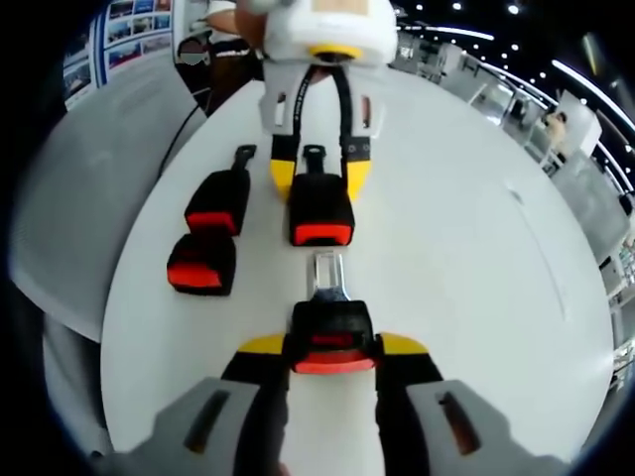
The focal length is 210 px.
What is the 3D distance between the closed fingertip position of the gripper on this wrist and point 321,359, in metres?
0.03

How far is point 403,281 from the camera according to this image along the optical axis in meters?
0.16

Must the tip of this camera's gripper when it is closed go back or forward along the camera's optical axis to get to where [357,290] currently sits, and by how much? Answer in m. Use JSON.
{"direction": "forward", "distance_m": 0.029}

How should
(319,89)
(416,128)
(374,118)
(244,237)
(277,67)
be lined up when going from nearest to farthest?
(277,67) → (374,118) → (244,237) → (416,128) → (319,89)

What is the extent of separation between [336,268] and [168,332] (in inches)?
5.66

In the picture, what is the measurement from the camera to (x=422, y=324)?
0.14 meters

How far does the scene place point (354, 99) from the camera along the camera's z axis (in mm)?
129

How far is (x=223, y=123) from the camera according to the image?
30.9 cm

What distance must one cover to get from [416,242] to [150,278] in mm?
250

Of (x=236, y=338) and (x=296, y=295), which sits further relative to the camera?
(x=296, y=295)

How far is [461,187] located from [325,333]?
0.909 feet

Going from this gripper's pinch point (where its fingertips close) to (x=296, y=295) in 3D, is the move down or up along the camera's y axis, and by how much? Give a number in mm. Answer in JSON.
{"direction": "up", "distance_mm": 24}

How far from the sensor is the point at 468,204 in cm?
23.0

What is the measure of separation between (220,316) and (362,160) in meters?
0.17

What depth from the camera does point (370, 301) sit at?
15.0 cm

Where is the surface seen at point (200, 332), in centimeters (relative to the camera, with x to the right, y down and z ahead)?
(-8.9, 6.5, 12.3)

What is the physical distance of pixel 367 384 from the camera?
0.12 meters

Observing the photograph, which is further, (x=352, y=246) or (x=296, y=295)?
(x=352, y=246)

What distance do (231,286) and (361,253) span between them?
0.11 m

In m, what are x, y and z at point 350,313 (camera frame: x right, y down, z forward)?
(0.016, 0.043, 0.120)

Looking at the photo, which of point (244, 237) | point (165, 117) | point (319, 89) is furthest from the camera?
point (319, 89)

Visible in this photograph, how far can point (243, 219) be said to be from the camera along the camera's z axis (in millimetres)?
171

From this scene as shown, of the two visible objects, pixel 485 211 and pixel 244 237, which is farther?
pixel 485 211

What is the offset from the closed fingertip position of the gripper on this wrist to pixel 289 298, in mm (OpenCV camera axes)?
(-29, -21, 21)

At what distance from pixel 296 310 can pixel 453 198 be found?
237mm

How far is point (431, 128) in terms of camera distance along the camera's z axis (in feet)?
1.23

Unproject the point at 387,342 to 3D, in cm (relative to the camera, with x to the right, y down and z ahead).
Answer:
(3.1, 4.9, 9.1)
